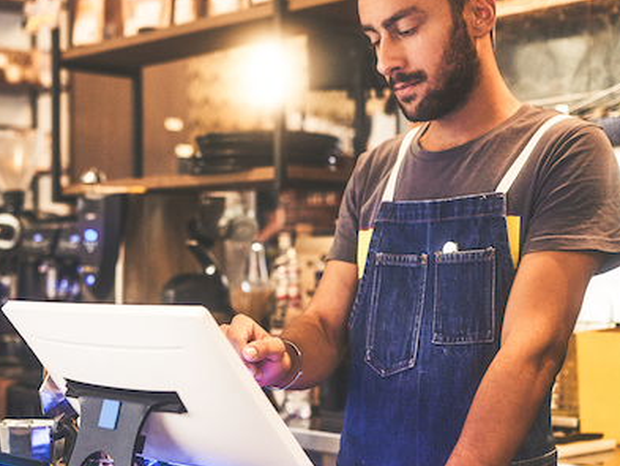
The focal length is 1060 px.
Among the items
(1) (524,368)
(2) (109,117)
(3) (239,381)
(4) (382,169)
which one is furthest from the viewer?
(2) (109,117)

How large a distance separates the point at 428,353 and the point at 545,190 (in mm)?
308

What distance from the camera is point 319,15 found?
299 centimetres

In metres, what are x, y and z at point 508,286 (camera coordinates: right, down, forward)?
(0.30, 0.08, 1.65)

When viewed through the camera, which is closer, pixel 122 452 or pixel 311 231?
pixel 122 452

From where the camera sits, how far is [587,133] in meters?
1.58

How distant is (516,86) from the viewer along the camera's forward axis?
2.85m

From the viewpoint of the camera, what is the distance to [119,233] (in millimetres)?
3327

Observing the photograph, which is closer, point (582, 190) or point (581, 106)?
point (582, 190)

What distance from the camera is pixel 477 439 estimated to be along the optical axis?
4.57ft

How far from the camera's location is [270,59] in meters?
3.49

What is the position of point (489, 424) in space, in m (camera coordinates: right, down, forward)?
(0.23, 0.25, 1.41)

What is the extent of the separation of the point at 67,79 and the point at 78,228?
2.44 ft

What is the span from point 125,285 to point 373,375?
1771mm

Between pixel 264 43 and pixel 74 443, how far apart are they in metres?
2.41

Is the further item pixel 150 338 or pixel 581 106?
pixel 581 106

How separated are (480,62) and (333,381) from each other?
1254 millimetres

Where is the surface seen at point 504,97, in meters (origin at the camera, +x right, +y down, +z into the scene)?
(0.31, -0.22, 1.73)

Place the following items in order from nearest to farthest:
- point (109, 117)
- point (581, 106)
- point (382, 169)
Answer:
point (382, 169)
point (581, 106)
point (109, 117)

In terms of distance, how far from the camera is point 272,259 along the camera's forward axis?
10.9 feet

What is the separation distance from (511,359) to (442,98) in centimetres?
44

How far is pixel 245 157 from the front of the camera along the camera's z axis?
10.00 feet

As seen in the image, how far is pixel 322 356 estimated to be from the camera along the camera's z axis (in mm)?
1720
